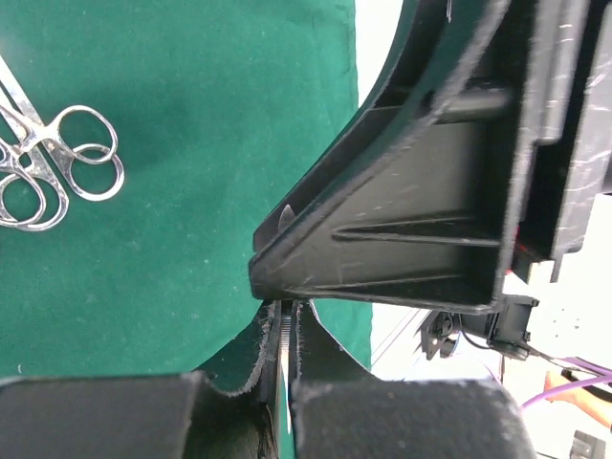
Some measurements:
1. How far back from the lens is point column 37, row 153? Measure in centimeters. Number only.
16.4
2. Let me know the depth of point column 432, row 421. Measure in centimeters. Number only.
3.1
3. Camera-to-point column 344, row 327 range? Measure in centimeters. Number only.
38.3
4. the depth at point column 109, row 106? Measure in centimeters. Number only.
18.5
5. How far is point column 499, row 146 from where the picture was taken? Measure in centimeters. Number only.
10.0
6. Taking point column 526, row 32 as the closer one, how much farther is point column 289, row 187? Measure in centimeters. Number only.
20.5
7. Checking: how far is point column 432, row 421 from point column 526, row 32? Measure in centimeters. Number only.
9.1
